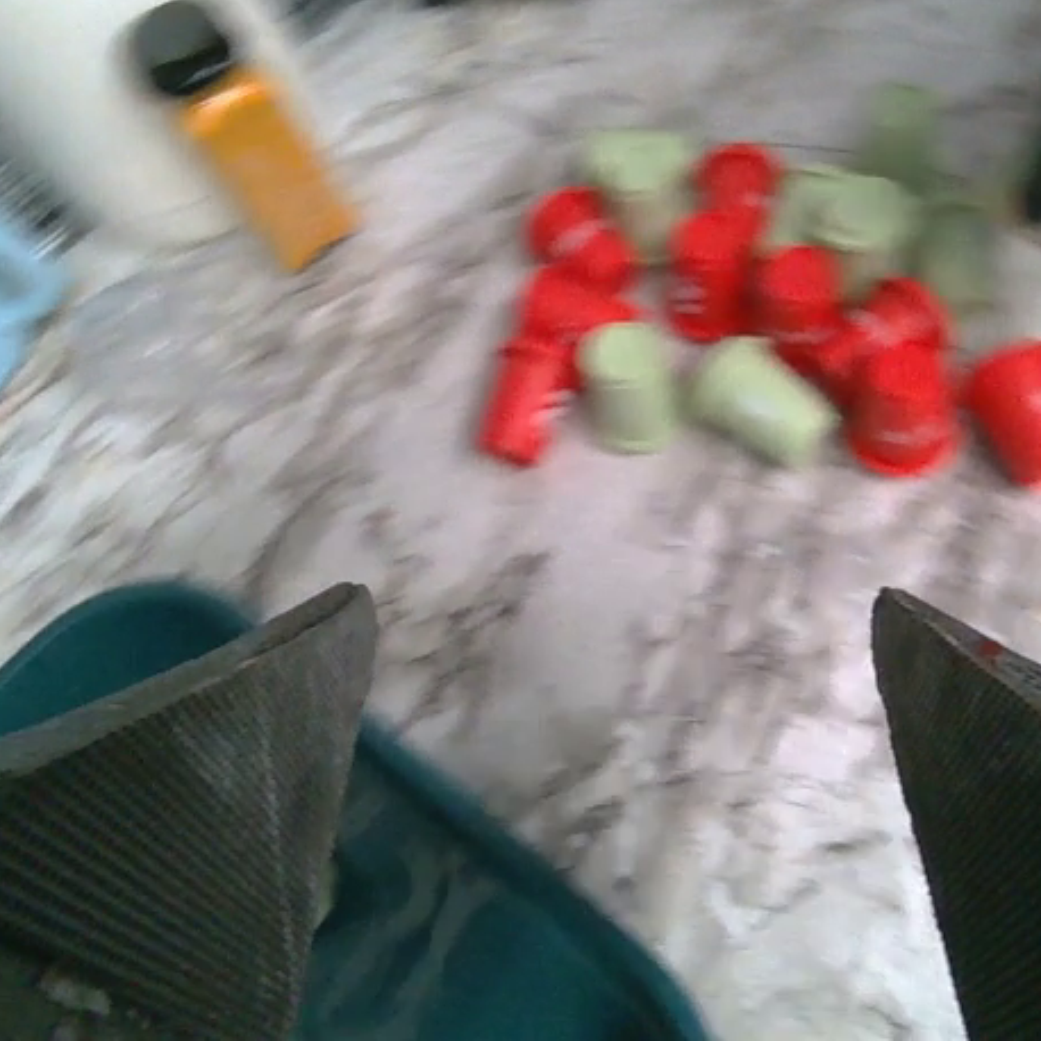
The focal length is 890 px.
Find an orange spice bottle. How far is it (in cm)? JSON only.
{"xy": [237, 121], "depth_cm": 34.2}
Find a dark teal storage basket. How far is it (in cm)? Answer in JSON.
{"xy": [455, 937], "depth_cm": 26.0}
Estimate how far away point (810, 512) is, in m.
0.309
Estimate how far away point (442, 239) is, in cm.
40.1
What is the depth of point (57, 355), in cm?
40.5
